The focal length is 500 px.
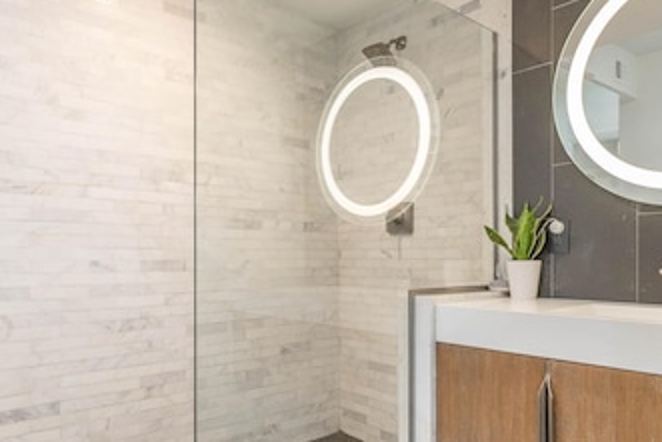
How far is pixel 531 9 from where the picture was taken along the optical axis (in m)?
2.18

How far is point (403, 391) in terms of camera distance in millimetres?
1891

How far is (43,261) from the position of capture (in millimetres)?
2058

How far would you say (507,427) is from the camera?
1.59m

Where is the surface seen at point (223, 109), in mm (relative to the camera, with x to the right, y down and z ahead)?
(-320, -328, 1537)

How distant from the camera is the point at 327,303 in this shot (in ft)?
5.96

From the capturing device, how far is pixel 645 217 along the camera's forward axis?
179cm

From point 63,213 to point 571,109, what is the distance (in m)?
2.12

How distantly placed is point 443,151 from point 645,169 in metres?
0.76

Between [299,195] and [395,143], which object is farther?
[395,143]

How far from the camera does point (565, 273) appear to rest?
200 cm

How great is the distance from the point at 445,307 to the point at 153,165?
149 cm

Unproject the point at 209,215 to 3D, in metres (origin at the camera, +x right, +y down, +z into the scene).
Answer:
(-0.36, -0.01, 1.49)

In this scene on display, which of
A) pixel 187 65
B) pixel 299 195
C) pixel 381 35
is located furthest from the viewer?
pixel 187 65

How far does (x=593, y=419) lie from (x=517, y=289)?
685mm

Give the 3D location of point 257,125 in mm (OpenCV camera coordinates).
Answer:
(-230, -296, 1615)

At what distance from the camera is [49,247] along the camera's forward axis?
6.81 ft

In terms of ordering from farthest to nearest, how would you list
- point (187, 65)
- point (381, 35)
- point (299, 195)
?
1. point (187, 65)
2. point (381, 35)
3. point (299, 195)

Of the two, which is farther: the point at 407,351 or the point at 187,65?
the point at 187,65

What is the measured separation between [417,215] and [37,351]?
5.33 feet

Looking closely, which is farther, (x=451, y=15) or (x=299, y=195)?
(x=451, y=15)

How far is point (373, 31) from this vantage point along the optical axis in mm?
1970

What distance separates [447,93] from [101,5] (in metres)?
1.56
